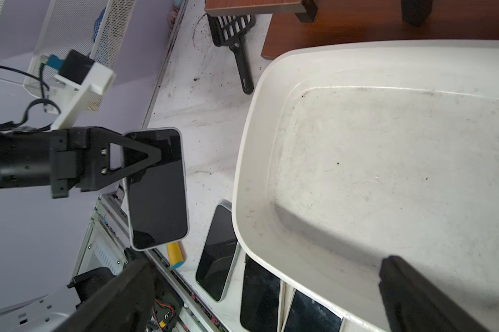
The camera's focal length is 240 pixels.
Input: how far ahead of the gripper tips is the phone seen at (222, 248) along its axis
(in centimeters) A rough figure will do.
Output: 25 cm
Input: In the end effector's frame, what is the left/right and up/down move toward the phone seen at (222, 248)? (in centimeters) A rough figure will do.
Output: Left by 8 cm; down by 29 cm
